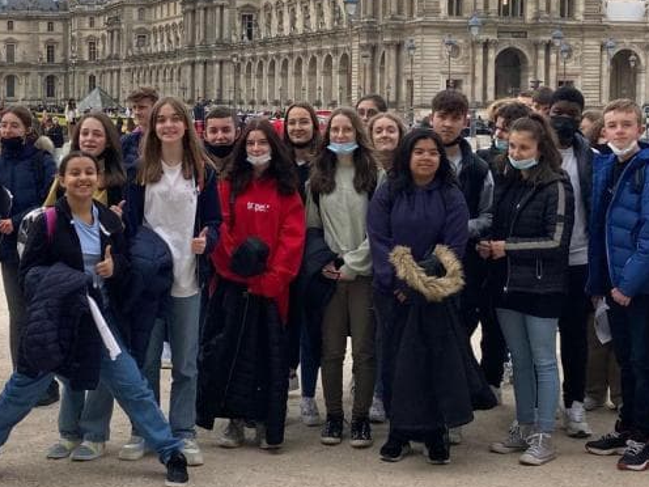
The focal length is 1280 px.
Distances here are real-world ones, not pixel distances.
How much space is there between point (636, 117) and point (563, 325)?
140cm

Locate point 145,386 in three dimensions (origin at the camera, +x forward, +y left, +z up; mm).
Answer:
(6828, 954, -764)

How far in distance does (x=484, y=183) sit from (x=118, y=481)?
2736 mm

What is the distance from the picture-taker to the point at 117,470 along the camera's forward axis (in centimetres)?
718

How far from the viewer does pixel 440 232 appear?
7.22 m

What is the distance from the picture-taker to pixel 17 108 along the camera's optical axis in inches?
330

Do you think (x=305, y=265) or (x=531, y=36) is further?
(x=531, y=36)

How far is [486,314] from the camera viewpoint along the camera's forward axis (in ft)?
27.1

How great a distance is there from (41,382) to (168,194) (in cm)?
132

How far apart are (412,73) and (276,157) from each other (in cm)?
4942

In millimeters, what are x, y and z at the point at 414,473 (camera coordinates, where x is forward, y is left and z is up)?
(7241, -498, -1281)

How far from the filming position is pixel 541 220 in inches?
287

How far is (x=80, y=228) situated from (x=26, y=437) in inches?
69.0

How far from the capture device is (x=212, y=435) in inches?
316

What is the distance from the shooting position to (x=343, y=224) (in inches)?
297

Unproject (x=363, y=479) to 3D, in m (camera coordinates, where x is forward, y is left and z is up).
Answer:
(7.09, -0.21, -1.29)

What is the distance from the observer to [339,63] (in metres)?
64.6

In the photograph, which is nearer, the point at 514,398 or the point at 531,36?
the point at 514,398

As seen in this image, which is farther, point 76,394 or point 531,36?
point 531,36

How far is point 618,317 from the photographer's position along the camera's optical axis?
766cm

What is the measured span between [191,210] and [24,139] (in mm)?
1730
